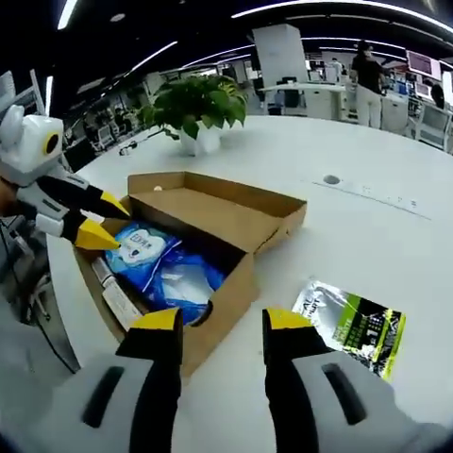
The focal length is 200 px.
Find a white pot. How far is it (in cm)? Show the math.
Pixel: (207, 143)
Edges: (180, 141), (219, 134)
Apparent size = √((219 − 180)² + (141 − 134)²) = 40 px
Physical size ≈ 13.8 cm
Distance from the camera = focal length × physical size / apparent size = 200 × 13.8 / 40 = 69.0 cm
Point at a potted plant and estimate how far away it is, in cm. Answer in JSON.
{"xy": [194, 106], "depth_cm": 53.0}
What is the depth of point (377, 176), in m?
0.375
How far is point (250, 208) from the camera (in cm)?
36.0
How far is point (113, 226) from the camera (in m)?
0.351
